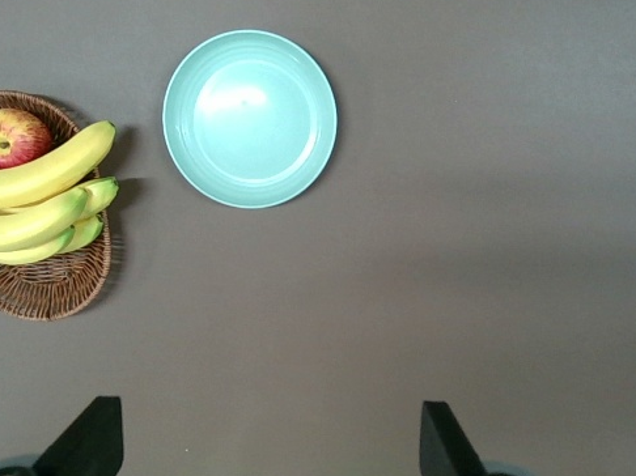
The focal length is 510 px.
Please tell me the depth of the spot at column 583, row 63 as seen from the camera.
A. 22.7 inches
B. 14.2 inches
-> A
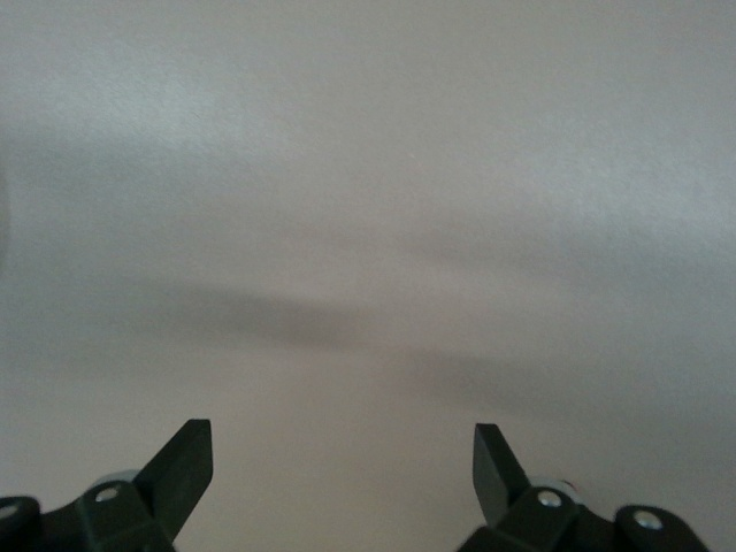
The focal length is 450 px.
Please tell me the depth of the spot at column 153, row 70 as seen from the camera.
A. 9.8 inches
B. 6.9 inches
C. 4.8 inches
-> A
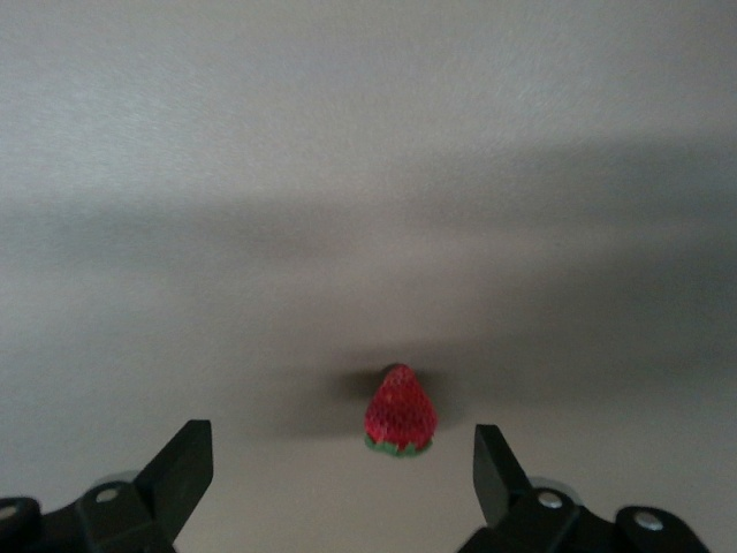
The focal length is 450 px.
Please tell me the depth of the spot at column 59, row 384 as seen from the camera.
A. 4.6 inches
B. 8.1 inches
-> B
